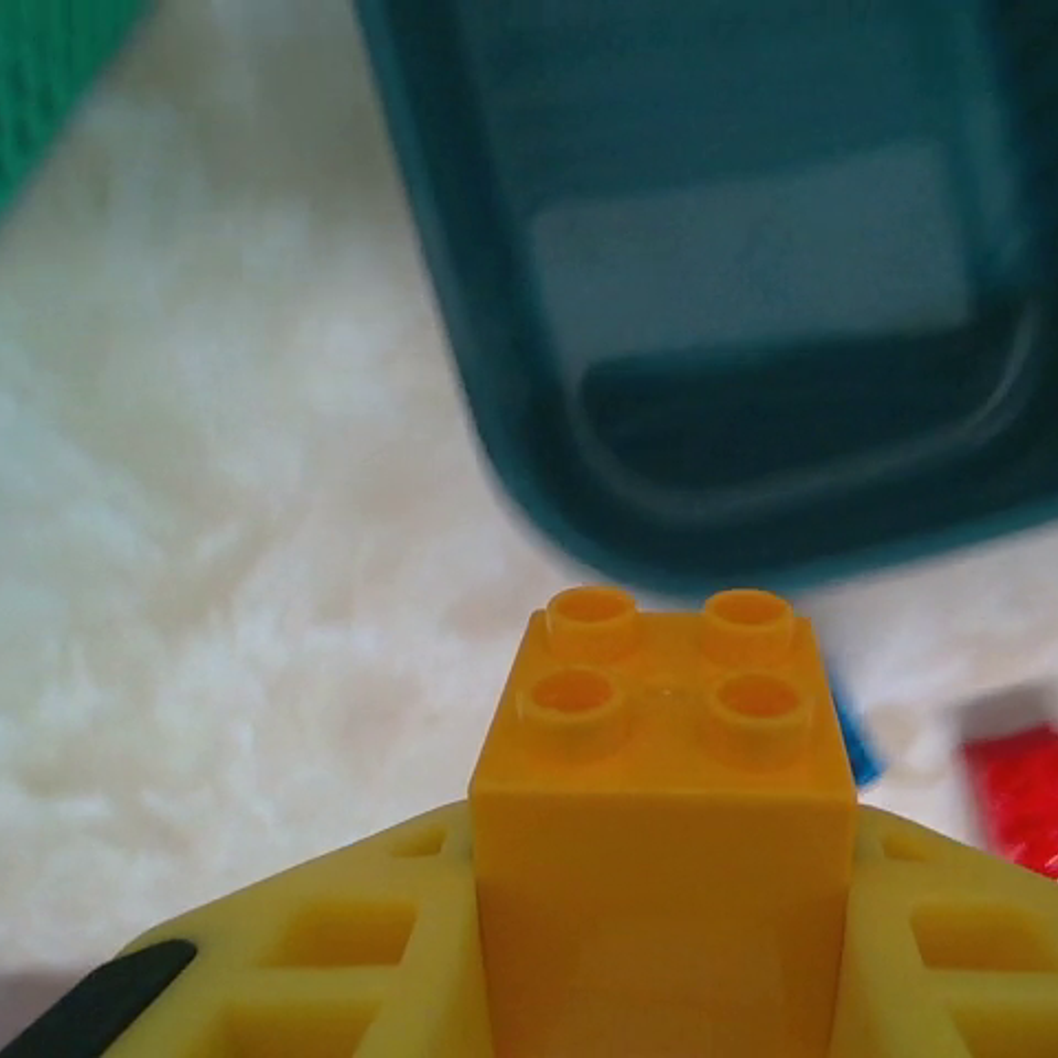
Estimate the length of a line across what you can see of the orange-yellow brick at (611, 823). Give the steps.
True span ≈ 3.0 cm
Edge pixels: (474, 823), (854, 823)
Apparent span = 854 − 474 = 380 px
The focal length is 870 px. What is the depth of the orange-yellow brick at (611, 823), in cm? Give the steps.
Depth = focal length × true span ÷ apparent span = 870 × 3.0 ÷ 380 = 6.9 cm
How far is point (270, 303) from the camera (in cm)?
23.6
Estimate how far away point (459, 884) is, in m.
0.072
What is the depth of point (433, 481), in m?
0.241
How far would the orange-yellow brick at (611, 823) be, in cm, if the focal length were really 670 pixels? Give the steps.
Depth = focal length × true span ÷ apparent span = 670 × 3.0 ÷ 380 = 5.3 cm
